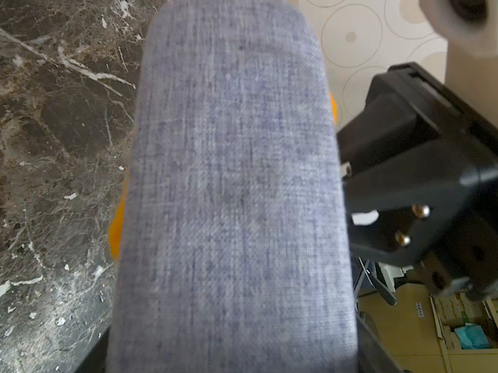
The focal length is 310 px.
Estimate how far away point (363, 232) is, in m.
0.151
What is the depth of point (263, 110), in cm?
8.7
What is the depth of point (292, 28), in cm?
10.2
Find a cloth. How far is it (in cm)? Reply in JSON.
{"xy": [233, 339], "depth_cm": 6.6}
